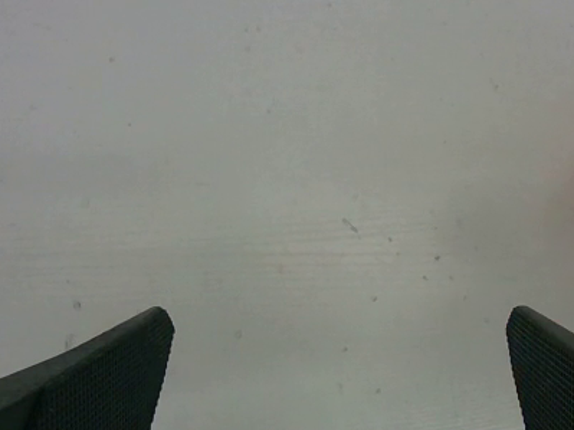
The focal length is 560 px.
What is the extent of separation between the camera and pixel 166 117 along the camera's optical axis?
1.204ft

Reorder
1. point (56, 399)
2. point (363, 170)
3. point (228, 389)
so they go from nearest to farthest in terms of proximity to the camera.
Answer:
point (56, 399)
point (228, 389)
point (363, 170)

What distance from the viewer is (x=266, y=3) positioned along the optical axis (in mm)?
391

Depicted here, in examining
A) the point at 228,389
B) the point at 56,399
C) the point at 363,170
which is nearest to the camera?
the point at 56,399

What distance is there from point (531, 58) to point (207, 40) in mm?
228

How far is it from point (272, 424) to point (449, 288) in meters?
0.139

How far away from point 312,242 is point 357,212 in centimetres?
3.5

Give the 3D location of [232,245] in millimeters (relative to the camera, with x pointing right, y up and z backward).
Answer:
(-32, -19, -349)

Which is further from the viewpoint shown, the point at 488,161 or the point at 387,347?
the point at 488,161

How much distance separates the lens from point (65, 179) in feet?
1.160

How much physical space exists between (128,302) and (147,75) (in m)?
0.143

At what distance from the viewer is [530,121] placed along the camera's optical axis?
0.383 meters

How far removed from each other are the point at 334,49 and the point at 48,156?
192 millimetres

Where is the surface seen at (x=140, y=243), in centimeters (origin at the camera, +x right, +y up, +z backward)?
(-8.6, -1.8, -34.7)

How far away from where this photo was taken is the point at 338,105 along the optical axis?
376mm

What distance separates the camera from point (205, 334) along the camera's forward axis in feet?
1.100

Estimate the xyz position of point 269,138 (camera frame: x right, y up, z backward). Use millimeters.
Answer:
(-10, 48, -368)

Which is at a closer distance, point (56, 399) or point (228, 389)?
point (56, 399)

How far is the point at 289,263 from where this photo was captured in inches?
13.72

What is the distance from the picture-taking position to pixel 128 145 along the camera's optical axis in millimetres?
361

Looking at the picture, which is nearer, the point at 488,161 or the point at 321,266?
the point at 321,266

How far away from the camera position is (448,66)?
0.389 meters

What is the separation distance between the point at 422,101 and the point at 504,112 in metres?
0.060
